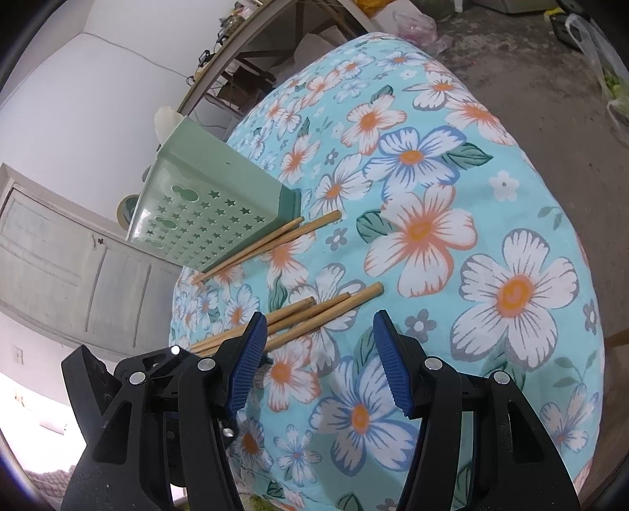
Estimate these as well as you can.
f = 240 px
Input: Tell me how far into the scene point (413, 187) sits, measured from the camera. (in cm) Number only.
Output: 14.3
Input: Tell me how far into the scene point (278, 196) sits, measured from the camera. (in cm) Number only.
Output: 22.5
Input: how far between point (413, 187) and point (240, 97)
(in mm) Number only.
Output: 1855
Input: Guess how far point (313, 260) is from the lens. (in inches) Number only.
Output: 7.3
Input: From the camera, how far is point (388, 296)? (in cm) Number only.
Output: 13.6
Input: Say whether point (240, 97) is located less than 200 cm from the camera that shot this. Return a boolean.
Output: true
